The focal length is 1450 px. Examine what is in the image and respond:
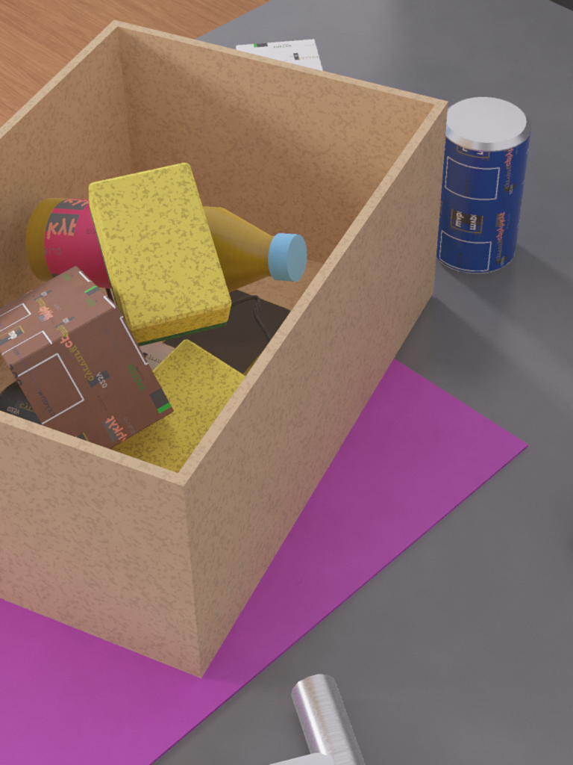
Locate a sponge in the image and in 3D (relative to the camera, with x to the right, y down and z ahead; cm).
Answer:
(160, 253), at (-7.6, -7.7, 87.0)

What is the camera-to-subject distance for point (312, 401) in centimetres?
89.5

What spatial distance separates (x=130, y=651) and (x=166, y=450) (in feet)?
0.402

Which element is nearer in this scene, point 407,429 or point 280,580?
point 280,580

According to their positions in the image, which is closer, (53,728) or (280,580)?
(53,728)

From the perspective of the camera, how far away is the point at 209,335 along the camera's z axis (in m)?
1.049

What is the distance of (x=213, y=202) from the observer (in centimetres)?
112.7

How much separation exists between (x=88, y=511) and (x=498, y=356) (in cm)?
38.0

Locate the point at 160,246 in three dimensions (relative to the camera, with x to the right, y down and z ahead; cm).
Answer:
(-7.6, -8.2, 87.1)

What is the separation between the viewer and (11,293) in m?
1.026

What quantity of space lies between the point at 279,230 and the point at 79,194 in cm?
15.5

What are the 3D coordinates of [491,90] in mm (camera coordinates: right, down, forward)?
(183, -261, 1296)

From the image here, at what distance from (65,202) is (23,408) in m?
0.147

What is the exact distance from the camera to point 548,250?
1134 mm

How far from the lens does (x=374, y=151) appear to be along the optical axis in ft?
3.361

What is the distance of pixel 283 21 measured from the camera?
4.543 ft

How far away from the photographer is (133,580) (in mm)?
814

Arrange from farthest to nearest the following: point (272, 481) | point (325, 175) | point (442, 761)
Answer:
point (325, 175)
point (272, 481)
point (442, 761)
